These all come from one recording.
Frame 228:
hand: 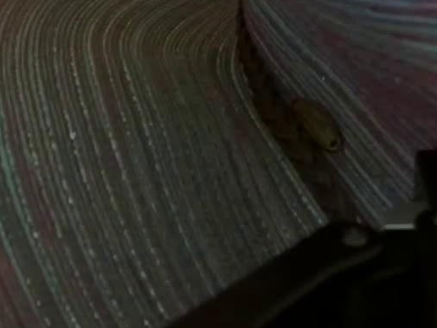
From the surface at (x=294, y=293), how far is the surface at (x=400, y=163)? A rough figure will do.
About 73 millimetres.
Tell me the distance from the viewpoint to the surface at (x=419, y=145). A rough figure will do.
It's 157 millimetres away.
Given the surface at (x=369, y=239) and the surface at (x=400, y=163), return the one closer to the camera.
The surface at (x=369, y=239) is closest.
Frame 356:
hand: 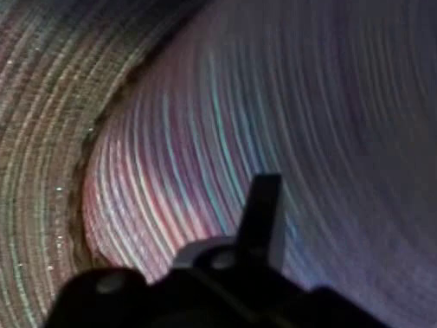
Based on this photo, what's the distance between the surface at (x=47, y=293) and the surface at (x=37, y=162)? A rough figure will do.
It comes to 37 millimetres.
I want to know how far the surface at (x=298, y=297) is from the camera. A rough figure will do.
I'd estimate 98 millimetres.
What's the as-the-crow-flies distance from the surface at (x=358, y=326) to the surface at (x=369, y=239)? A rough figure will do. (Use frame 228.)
The distance is about 17 millimetres.
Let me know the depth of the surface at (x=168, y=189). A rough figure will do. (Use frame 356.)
172 millimetres.
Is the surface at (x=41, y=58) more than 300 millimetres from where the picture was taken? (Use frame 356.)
No.
